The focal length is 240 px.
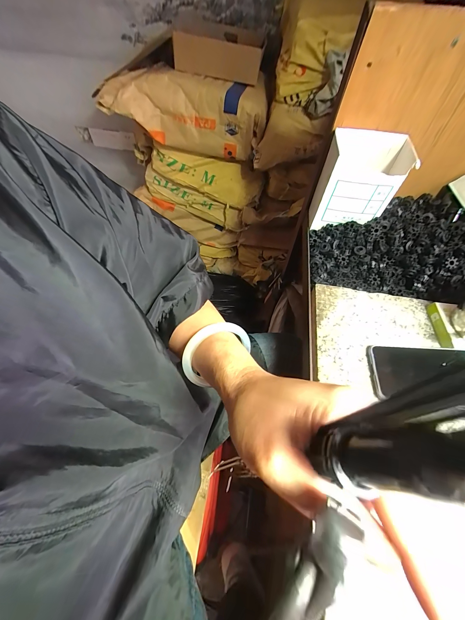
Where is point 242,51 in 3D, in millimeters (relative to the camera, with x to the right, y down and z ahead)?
(29, -776, 722)

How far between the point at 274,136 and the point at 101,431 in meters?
0.953

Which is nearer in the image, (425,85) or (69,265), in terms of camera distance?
(69,265)

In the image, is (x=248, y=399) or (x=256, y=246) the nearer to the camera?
(x=248, y=399)

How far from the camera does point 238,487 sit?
2.907 feet

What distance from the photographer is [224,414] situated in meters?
0.397

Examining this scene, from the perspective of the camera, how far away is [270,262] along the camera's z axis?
48.97 inches

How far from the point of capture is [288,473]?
112mm

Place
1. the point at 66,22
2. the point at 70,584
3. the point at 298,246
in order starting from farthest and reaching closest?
the point at 66,22 → the point at 298,246 → the point at 70,584

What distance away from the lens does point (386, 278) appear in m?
0.409

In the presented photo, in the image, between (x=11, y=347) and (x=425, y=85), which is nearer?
(x=11, y=347)

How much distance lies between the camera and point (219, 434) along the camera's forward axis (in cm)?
38.4

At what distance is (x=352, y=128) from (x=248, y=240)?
814 millimetres

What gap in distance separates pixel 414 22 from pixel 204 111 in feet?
2.109

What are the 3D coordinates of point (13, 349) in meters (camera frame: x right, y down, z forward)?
(-0.117, 0.021, 0.128)

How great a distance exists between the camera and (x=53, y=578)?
0.163m

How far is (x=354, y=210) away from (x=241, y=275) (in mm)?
918

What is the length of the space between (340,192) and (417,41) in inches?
7.14

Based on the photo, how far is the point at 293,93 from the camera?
74.5 cm

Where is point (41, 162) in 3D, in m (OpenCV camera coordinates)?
(-0.116, -0.090, 0.146)

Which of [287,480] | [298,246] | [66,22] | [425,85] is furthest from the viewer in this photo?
[66,22]

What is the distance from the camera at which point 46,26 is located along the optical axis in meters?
1.039

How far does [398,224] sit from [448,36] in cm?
22.6
